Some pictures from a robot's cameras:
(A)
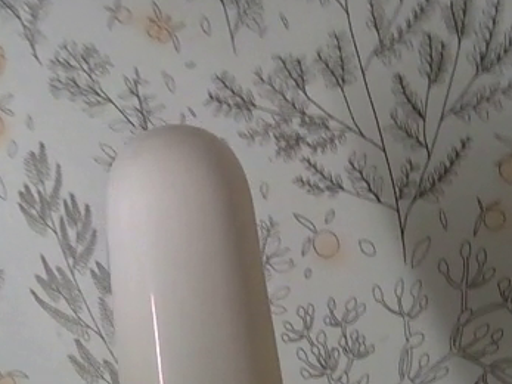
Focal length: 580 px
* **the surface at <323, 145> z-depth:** 201 millimeters
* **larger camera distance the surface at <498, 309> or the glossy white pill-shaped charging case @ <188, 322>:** the surface at <498, 309>
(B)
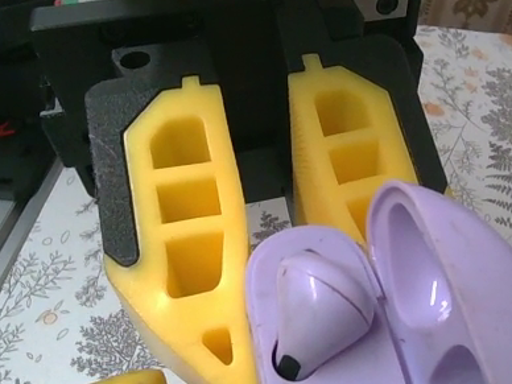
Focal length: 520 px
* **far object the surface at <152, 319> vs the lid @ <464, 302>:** the surface at <152, 319>
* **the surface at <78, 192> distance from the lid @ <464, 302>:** 379 millimeters
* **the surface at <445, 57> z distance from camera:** 568 millimeters
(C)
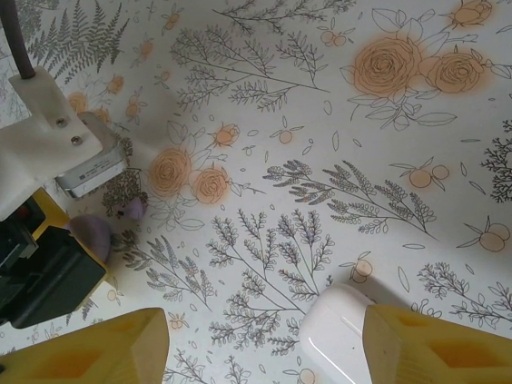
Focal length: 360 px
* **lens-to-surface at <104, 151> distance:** 212 millimeters
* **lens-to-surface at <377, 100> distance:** 220 millimeters
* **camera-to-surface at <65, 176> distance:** 207 millimeters
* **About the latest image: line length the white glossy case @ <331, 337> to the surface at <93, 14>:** 387 millimeters
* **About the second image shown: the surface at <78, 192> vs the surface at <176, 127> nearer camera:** the surface at <176, 127>
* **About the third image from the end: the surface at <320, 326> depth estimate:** 202 millimeters
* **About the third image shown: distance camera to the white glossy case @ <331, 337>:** 182 millimeters
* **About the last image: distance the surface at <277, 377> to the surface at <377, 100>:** 179 millimeters
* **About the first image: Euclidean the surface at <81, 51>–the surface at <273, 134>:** 77 millimeters
